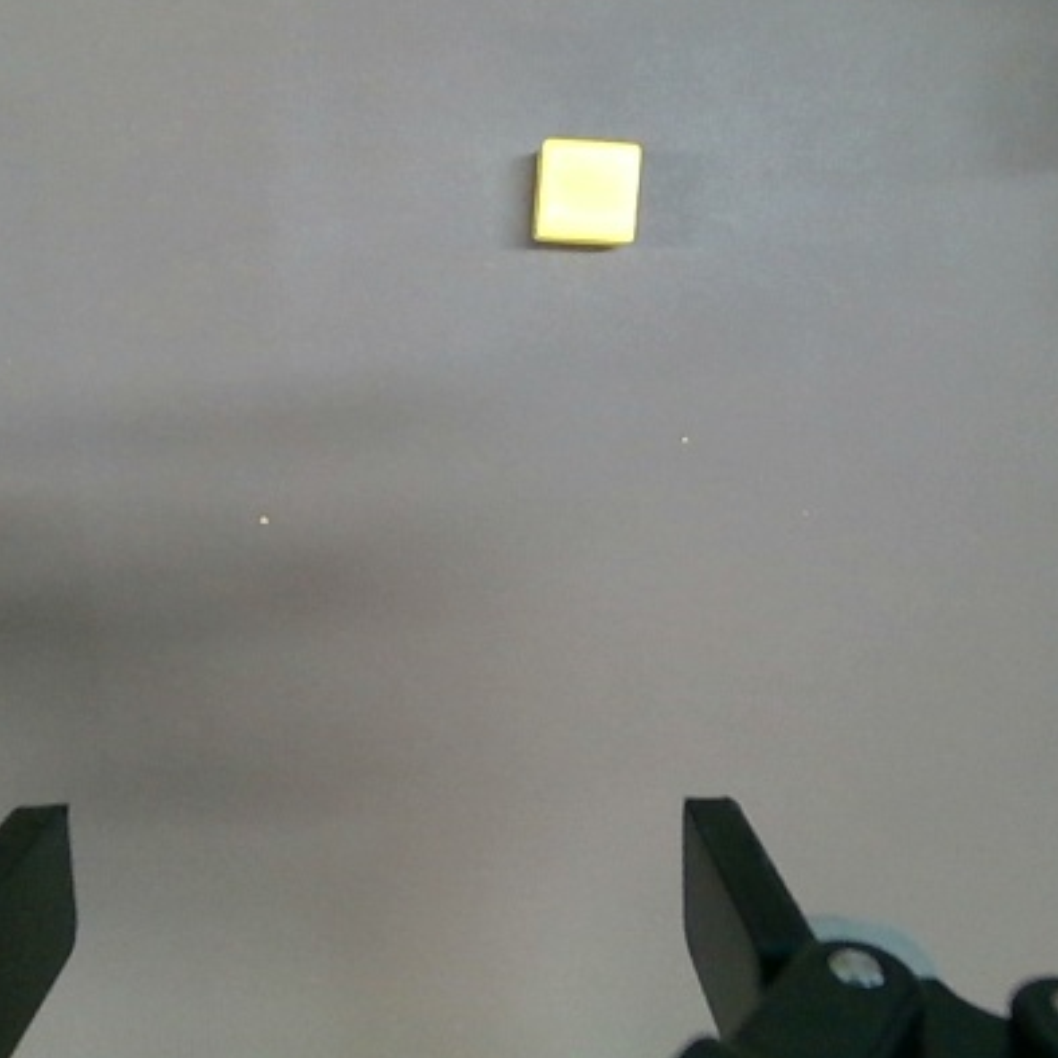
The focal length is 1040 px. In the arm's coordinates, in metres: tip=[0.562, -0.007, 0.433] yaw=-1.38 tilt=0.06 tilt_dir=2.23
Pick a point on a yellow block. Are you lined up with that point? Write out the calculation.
Yellow block: pixel (586, 181)
Where the gripper would land: (463, 436)
Offset right in the image: about 0.065 m
Offset up in the image: about 0.137 m
Image right, in the arm's axes = (cos(yaw), sin(yaw)) = (cos(-1.38), sin(-1.38)) = (0.190, -0.982)
Image up, in the arm's axes = (-sin(yaw), cos(yaw)) = (0.982, 0.190)
Move = offset right * image right + offset up * image up = 0.065 * (0.190, -0.982) + 0.137 * (0.982, 0.190) = (0.147, -0.038) m
New position = tip + move = (0.562, -0.007) + (0.147, -0.038) = (0.709, -0.045) m
Distance to move = sqrt(0.147^2 + (-0.038)^2) = 0.152 m
Lined up (within 0.02 m)? 0.152 >= 0.02, so no
